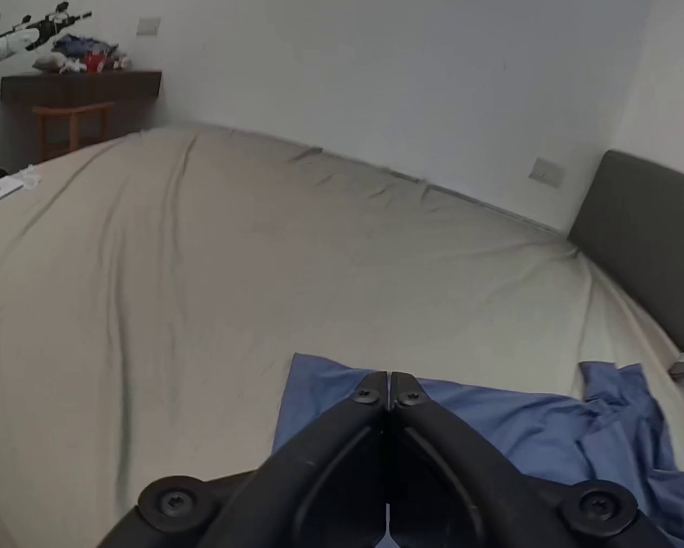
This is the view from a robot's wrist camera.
Estimate the depth separation of pixel (188, 75) relative to pixel (381, 221). Use cm. No need to be exact. Just the number. -> 41
Judging from the image, how far is pixel (292, 163) from pixel (595, 333) (cm)? No need to be exact. Just the number. -> 107
From where this photo was taken, how far away is pixel (292, 163) (cm)? No need to be exact. Just the number. -> 106
How far is pixel (601, 57) from where the picture was taken (cm)? No need to be exact. Just the number. -> 80
distance from camera to pixel (549, 105) (cm)? No need to be exact. Just the number. -> 99
So how far away from us is pixel (595, 333) in this picture (cm)? No need to be exact. Just the number. -> 55
